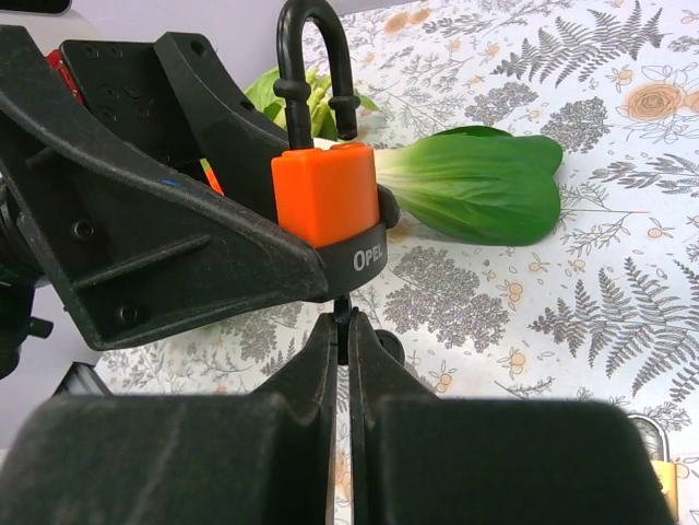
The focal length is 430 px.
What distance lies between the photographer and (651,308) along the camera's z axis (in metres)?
0.301

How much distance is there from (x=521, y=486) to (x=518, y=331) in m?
0.339

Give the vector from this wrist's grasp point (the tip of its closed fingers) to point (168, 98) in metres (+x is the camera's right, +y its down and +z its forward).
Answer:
(-0.074, -0.089, 0.027)

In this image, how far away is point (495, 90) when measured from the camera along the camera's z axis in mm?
467

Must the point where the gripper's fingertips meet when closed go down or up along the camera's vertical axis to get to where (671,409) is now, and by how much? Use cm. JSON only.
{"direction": "down", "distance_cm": 7.2}

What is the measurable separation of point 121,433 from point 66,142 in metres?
0.112

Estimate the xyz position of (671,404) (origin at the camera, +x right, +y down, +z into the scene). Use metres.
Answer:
(0.206, 0.088, 0.273)

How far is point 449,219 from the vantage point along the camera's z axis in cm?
37.5

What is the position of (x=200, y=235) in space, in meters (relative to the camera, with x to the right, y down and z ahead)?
(-0.042, -0.009, 0.122)

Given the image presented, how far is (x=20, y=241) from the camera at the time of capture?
7.07 inches

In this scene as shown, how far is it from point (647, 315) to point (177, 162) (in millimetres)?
317

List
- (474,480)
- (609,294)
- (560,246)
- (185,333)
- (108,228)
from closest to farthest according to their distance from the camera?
1. (474,480)
2. (108,228)
3. (609,294)
4. (560,246)
5. (185,333)

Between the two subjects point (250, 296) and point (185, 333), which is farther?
point (185, 333)

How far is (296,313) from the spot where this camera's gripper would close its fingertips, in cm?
34.2

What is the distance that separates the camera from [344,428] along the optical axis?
1.280ft

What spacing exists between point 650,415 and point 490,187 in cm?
19.5

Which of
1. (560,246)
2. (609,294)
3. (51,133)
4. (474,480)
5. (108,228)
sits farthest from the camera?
(560,246)

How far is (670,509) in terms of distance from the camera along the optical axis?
0.096ft

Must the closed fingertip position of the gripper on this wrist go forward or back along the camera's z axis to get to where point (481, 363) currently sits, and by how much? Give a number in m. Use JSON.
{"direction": "forward", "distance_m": 0.200}

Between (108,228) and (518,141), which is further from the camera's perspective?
(518,141)

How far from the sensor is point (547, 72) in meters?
0.438

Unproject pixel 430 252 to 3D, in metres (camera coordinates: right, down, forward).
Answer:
(0.080, -0.015, 0.423)

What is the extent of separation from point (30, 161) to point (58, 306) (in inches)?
25.79

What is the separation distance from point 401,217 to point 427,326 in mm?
130

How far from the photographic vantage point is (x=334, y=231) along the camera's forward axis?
121 mm

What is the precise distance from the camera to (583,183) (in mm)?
367
